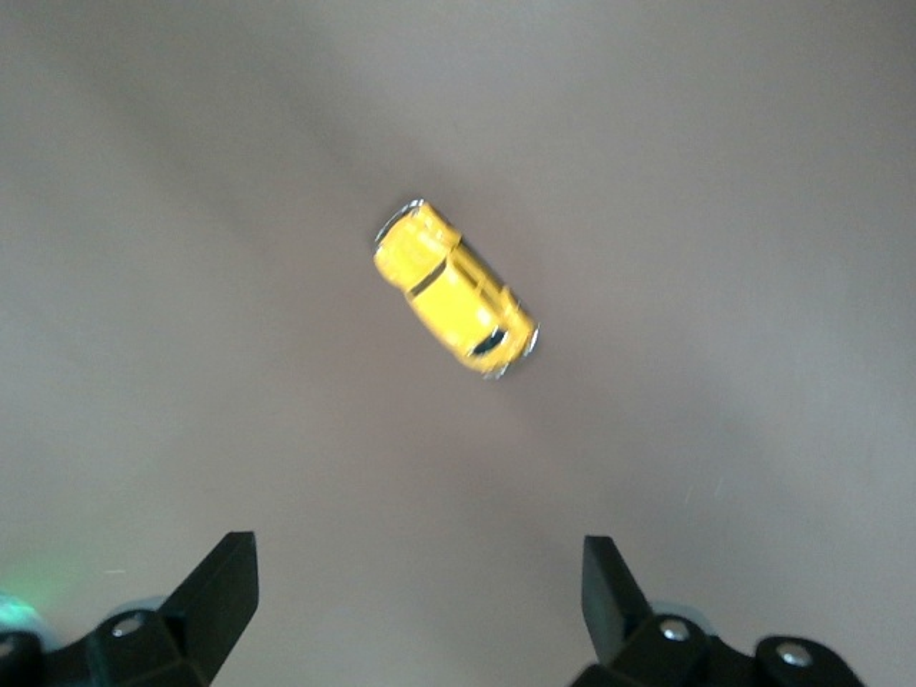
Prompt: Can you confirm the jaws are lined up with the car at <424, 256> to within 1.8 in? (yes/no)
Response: No.

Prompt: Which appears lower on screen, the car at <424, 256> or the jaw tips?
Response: The jaw tips.

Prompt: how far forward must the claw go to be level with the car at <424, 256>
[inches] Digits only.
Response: 5.9

